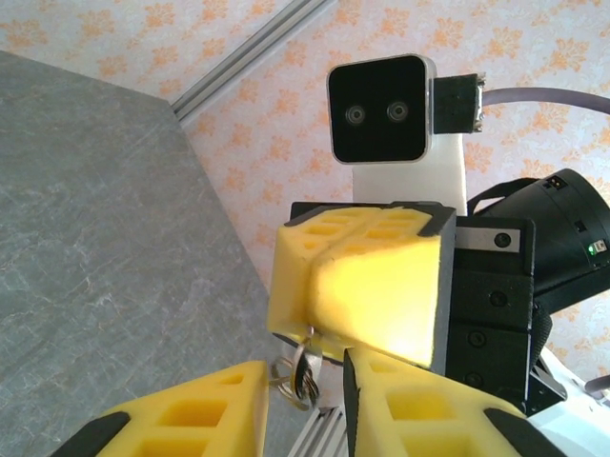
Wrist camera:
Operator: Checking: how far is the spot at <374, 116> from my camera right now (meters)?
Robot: 0.157 meters.
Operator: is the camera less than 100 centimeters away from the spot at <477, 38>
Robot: Yes.
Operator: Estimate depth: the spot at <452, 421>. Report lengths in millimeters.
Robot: 60 millimeters.
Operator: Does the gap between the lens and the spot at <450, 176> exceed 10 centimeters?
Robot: Yes.
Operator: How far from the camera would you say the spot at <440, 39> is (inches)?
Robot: 25.3 inches.
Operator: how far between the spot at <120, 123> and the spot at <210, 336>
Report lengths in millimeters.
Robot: 390 millimeters.
